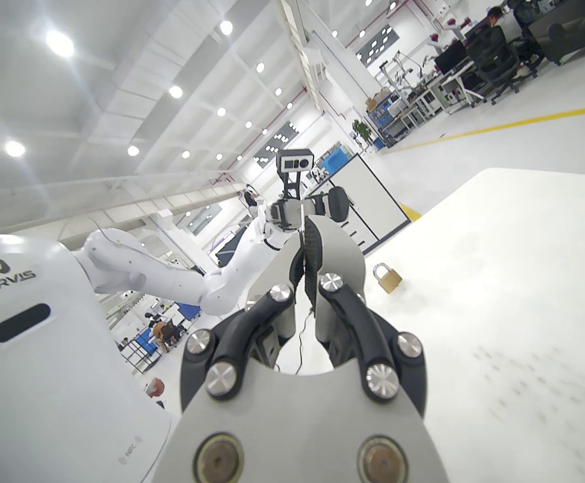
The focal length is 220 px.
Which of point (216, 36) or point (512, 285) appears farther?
point (216, 36)

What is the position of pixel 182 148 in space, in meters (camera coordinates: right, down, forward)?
(-2.489, -1.787, 4.565)

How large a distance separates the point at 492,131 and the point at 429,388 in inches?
128.93

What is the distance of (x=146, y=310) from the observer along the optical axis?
16.027 feet

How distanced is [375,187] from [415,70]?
5.65 meters

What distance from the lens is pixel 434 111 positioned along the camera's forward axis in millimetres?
5470

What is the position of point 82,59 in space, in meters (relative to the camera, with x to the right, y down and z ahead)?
(-2.371, -1.887, 2.052)

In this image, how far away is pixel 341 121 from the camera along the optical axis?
587.4 centimetres

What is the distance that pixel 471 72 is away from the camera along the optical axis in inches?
130.57

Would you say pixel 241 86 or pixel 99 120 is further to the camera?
pixel 241 86

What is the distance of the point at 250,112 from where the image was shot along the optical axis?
5243 millimetres

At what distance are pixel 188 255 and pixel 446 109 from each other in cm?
662.9

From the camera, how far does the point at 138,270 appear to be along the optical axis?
1.547 feet

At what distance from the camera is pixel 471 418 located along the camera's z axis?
20.2cm

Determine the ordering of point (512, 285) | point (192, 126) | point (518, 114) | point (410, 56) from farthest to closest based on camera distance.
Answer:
1. point (410, 56)
2. point (192, 126)
3. point (518, 114)
4. point (512, 285)

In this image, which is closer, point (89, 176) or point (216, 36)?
point (216, 36)

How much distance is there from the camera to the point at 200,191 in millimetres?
5936

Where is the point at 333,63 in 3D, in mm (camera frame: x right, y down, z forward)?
(819, -3767, 4736)

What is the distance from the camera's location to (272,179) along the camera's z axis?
5666 millimetres

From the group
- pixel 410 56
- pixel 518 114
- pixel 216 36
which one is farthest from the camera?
pixel 410 56

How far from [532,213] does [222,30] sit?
164.48 inches

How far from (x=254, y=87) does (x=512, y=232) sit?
17.867 ft

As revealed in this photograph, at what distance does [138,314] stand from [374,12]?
9.63m
